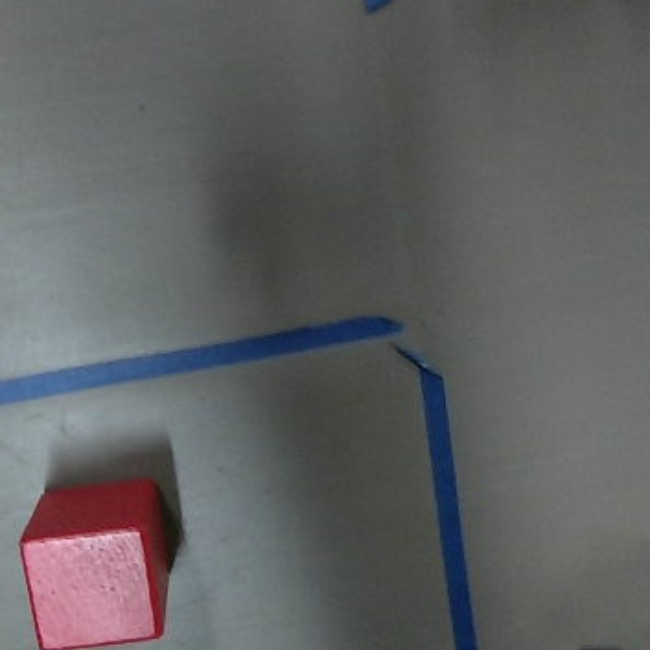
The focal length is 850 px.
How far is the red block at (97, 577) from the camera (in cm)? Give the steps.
Physical size ≈ 6.4 cm
Edges: (87, 487), (105, 643)
Apparent size = √((105 - 87)² + (643 - 487)²) = 157 px
Distance from the camera = focal length · physical size / apparent size = 850 · 6.4 / 157 = 34.6 cm
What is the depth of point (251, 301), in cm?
35.2
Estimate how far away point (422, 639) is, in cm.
39.4
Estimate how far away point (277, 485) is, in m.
0.372
